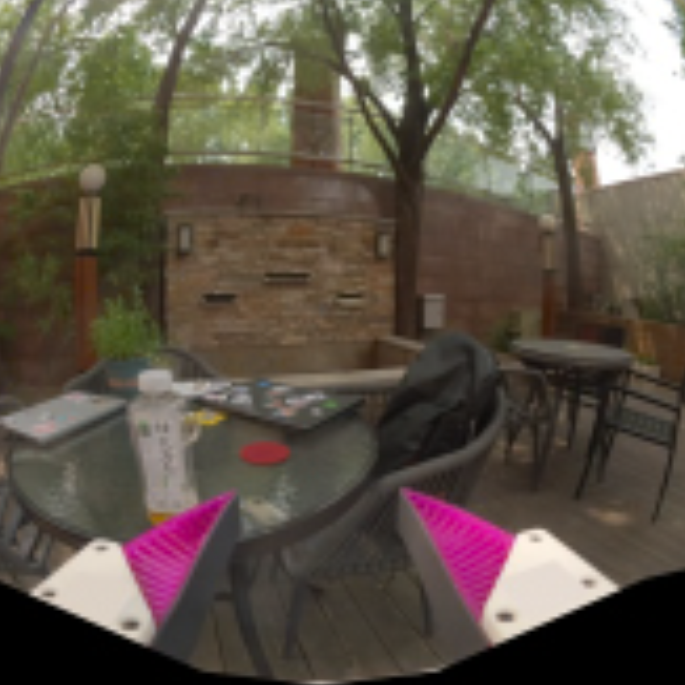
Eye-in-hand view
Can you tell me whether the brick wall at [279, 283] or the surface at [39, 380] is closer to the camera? the surface at [39, 380]
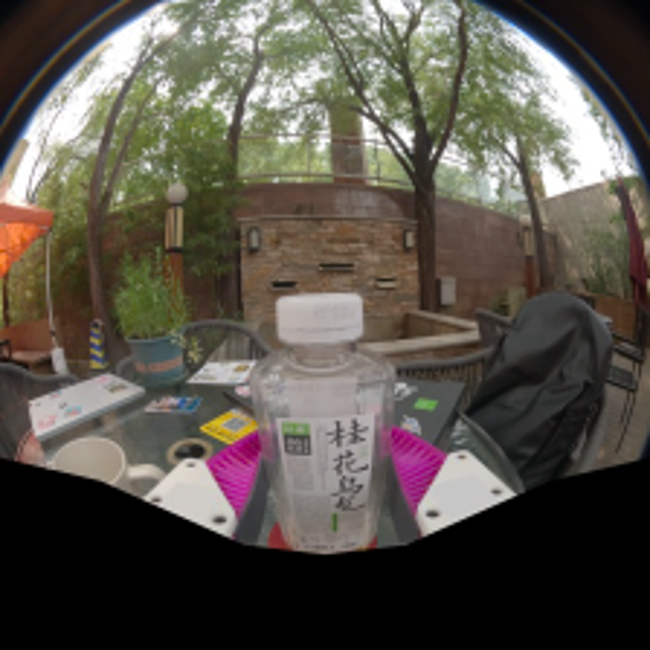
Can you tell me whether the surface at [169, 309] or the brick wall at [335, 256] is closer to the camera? the surface at [169, 309]
